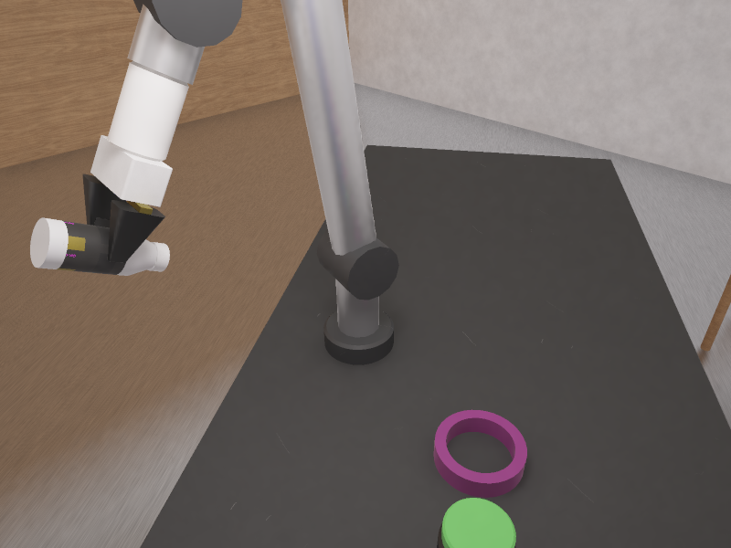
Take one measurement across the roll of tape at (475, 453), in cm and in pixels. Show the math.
True size ≈ 10.0 cm
Opposite edges: (434, 453), (526, 453)
Size in pixels = 526 − 434 = 92 px
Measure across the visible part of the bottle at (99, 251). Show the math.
True size ≈ 4.2 cm
Opposite edges: (96, 272), (103, 228)
Size in pixels = √((103 − 96)² + (272 − 228)²) = 45 px
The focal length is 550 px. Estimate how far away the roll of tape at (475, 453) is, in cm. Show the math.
Depth = focal length × true size / size in pixels = 550 × 10.0 / 92 = 59.8 cm
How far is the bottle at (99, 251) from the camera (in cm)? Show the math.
Depth = focal length × true size / size in pixels = 550 × 4.2 / 45 = 51.3 cm
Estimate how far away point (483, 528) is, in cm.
44.3
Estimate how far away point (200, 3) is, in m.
0.455
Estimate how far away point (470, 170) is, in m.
1.316
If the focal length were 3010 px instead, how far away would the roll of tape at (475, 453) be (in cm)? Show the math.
Depth = focal length × true size / size in pixels = 3010 × 10.0 / 92 = 327.2 cm
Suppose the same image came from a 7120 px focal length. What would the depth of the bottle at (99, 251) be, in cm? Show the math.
Depth = focal length × true size / size in pixels = 7120 × 4.2 / 45 = 664.5 cm
